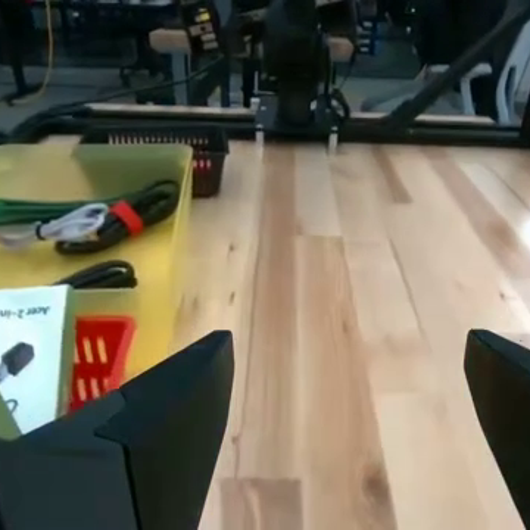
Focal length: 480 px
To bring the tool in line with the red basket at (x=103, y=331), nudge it left.
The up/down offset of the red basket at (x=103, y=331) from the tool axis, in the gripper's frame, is 5.7cm down.
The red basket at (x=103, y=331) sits 24.2cm from the camera.
